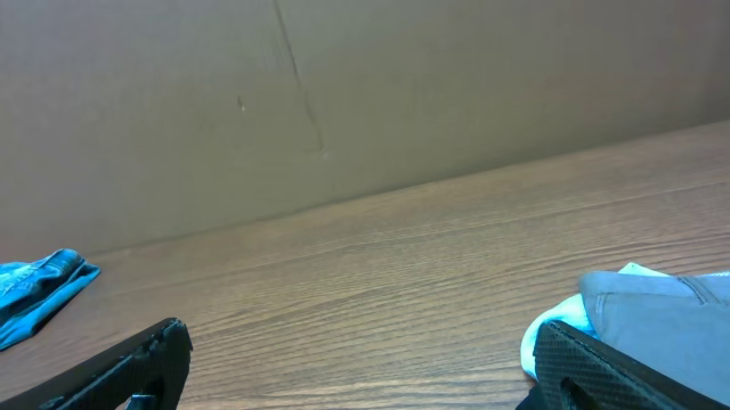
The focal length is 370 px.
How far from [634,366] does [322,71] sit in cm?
54.2

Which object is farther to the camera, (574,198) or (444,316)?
(574,198)

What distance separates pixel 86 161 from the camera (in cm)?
64.0

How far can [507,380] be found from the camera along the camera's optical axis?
0.898 ft

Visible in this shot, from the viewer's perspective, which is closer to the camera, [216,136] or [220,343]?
[220,343]

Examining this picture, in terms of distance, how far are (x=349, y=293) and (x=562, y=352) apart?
0.348 meters

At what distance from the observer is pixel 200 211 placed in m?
0.679

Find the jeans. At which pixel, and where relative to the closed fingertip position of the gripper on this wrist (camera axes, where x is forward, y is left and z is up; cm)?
(40, 290), offset (47.4, 49.9, -10.1)

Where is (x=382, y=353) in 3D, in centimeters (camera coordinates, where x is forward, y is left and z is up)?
(32.9, -1.9, -13.4)

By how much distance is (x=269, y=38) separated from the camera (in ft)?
1.730

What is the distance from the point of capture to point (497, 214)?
48.1 cm

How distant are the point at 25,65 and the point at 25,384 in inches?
18.20

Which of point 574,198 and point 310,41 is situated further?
point 310,41

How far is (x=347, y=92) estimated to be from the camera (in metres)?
0.563

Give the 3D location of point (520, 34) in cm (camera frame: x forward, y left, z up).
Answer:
(51.7, -22.4, 23.8)

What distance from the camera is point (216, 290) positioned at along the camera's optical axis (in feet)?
1.633

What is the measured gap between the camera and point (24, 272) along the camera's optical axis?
58.3 cm

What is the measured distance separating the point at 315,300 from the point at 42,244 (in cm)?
67.1
